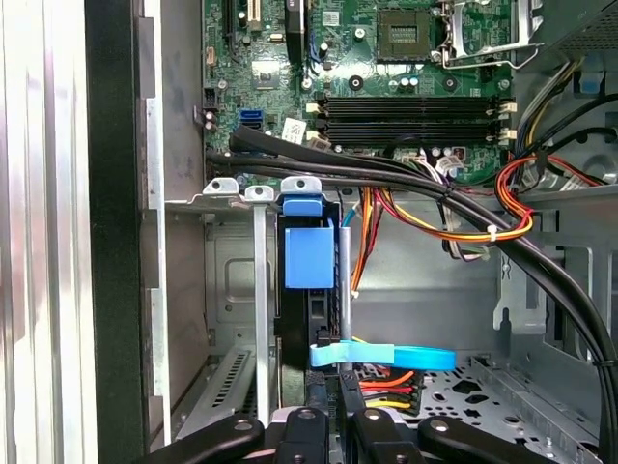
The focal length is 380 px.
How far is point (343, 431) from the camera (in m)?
0.127
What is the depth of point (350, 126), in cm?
29.6
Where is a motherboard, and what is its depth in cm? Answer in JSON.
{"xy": [344, 76], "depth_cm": 30.1}
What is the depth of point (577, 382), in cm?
23.6
